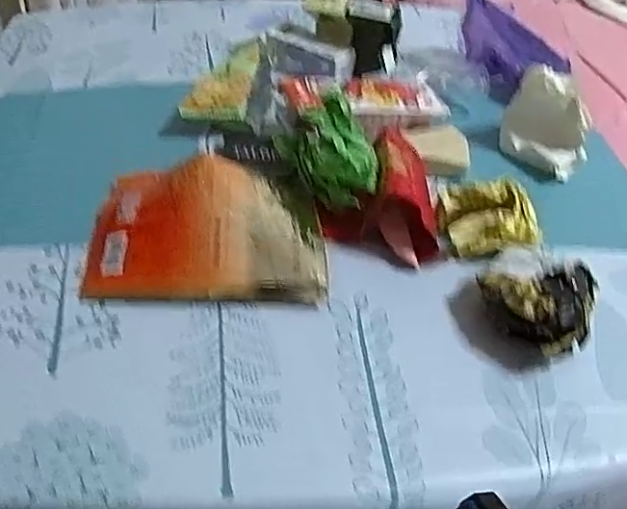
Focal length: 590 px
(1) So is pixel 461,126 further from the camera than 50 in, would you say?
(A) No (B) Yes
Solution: (A)
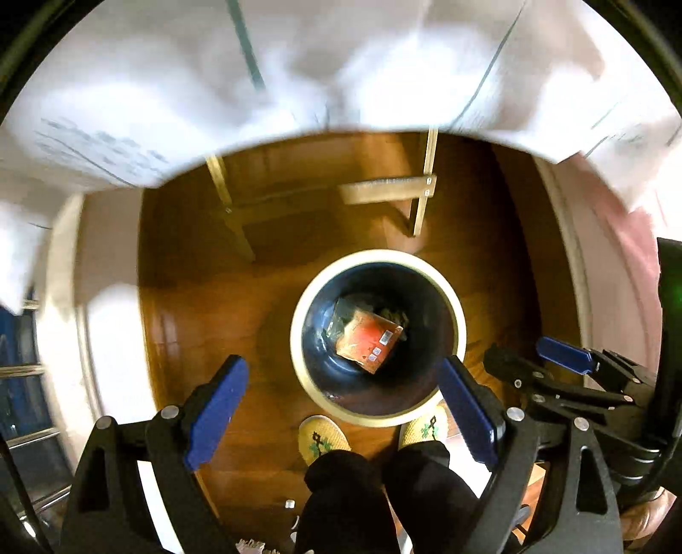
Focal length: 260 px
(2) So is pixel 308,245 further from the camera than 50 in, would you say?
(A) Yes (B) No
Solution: (B)
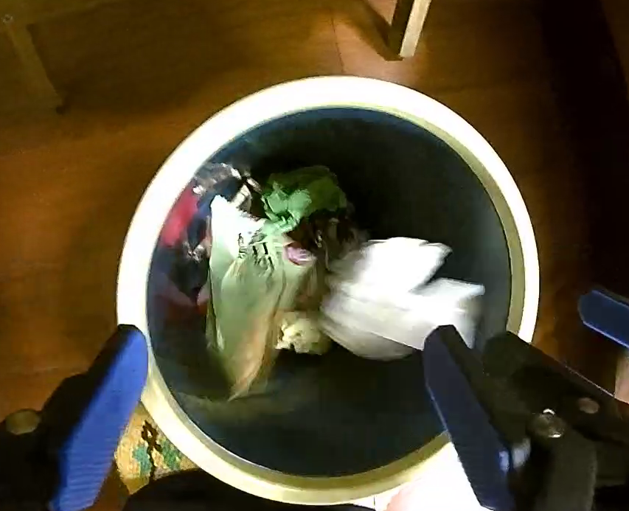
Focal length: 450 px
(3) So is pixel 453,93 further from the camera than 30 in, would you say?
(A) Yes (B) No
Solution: (B)
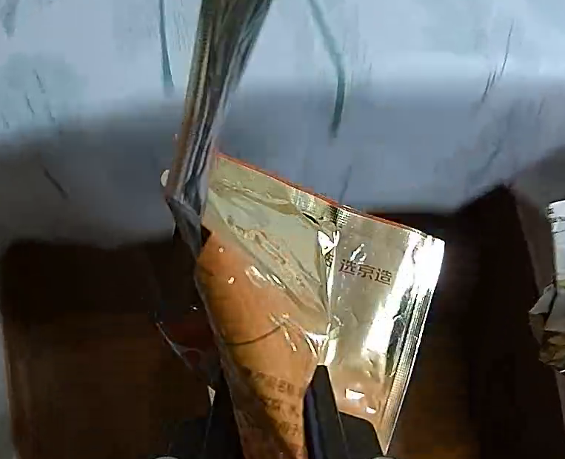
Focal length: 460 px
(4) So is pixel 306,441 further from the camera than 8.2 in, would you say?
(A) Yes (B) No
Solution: (B)
